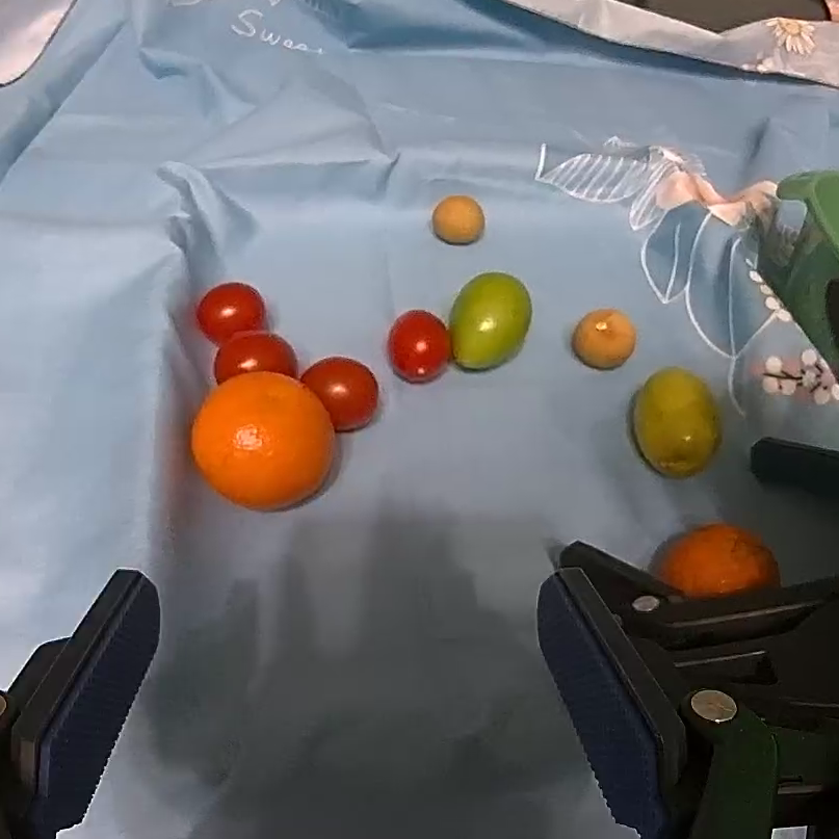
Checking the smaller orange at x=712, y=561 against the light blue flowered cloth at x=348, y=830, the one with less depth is the light blue flowered cloth.
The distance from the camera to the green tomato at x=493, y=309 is 25.0 cm.
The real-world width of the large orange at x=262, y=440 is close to 4.5 cm.
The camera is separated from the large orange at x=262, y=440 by 19.2 cm.
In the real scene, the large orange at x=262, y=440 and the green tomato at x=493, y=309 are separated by 11.2 cm, point to point.
